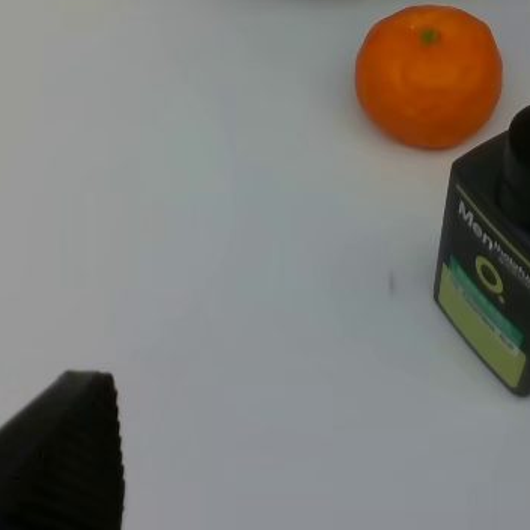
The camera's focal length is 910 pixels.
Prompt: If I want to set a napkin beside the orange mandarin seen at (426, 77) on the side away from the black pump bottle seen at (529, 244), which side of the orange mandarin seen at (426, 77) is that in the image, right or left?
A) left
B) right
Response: A

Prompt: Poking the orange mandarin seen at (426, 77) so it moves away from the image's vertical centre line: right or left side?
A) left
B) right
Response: A

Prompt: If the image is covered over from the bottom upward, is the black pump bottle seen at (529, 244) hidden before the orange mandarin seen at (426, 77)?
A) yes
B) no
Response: A

